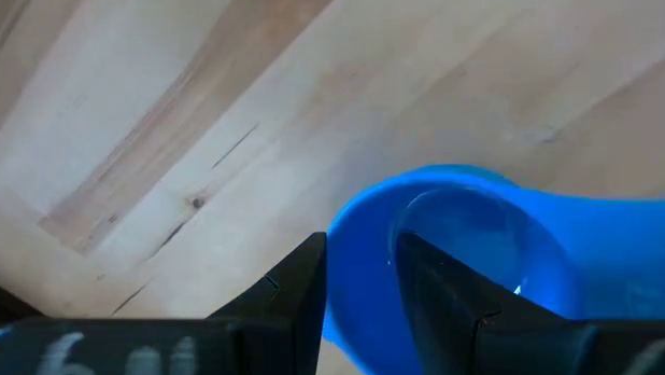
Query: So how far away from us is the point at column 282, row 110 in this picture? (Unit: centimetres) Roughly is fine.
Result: 13 cm.
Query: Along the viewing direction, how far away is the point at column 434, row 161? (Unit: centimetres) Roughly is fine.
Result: 13 cm.
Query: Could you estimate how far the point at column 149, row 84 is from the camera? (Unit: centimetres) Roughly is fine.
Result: 13 cm.
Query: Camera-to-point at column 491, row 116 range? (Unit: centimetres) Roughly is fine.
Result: 13 cm.
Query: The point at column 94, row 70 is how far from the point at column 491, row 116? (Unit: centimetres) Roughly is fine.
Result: 15 cm.
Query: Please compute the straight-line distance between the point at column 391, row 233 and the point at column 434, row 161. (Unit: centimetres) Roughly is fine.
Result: 3 cm.
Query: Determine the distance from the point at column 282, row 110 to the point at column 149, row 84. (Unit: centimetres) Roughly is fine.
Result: 5 cm.
